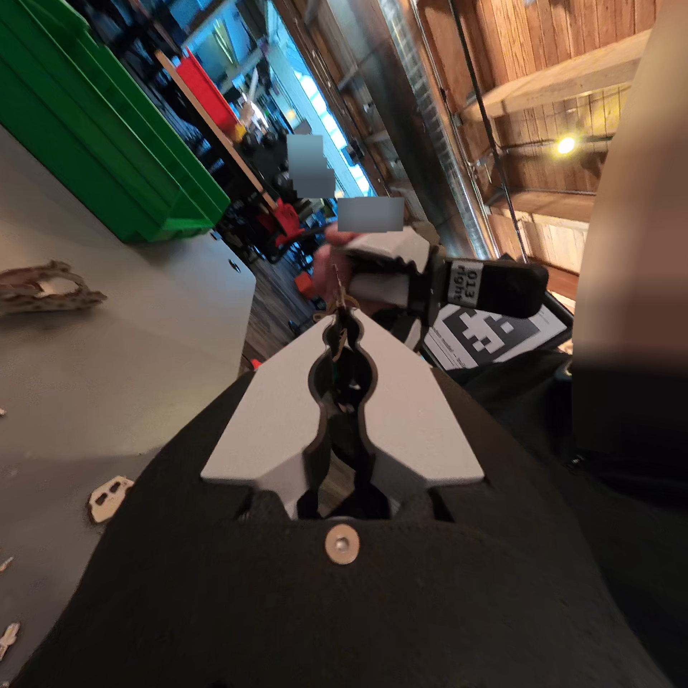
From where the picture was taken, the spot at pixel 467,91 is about 3.53 m away.
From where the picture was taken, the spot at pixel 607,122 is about 2.50 m away.
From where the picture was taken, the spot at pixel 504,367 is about 0.37 m away.
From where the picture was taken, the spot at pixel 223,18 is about 4.81 m away.
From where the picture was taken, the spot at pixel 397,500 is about 0.07 m away.
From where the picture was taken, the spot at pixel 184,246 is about 0.49 m away.
